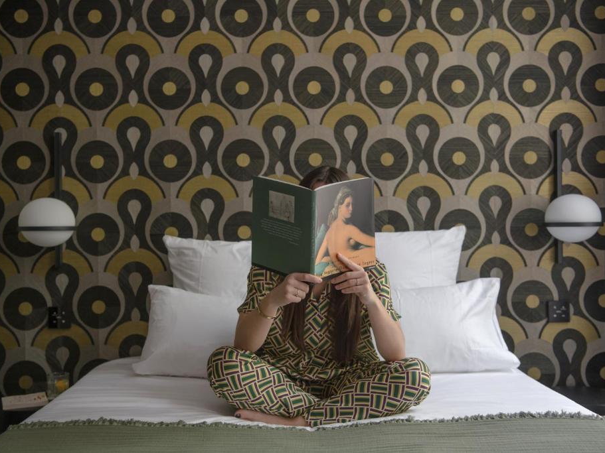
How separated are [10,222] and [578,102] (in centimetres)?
268

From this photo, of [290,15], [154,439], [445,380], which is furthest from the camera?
[290,15]

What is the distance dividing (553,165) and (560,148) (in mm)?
82

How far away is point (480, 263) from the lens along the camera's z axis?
9.75ft

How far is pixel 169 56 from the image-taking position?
296cm

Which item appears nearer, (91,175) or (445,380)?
(445,380)

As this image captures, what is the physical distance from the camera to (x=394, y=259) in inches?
107

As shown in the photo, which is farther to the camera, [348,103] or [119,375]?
[348,103]

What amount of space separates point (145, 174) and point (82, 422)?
1.40 metres

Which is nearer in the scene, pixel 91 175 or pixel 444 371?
pixel 444 371

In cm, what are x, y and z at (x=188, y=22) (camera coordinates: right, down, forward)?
(-53, -94, 295)

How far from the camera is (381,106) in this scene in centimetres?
297

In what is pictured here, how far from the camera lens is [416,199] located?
297 cm

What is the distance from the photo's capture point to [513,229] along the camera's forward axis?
2.98 metres

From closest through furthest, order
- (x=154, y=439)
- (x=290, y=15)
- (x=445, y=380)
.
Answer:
(x=154, y=439) → (x=445, y=380) → (x=290, y=15)

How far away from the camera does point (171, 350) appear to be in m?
2.48

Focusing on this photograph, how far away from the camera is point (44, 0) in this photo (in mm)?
2936

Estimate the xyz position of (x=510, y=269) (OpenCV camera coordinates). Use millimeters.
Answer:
(961, 199, 2973)

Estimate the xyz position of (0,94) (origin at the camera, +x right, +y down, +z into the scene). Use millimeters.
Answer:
(-1386, -608, 2947)

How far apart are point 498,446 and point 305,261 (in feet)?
2.25

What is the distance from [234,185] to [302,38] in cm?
75

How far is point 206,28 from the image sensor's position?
295 centimetres

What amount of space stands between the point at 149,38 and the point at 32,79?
570 mm
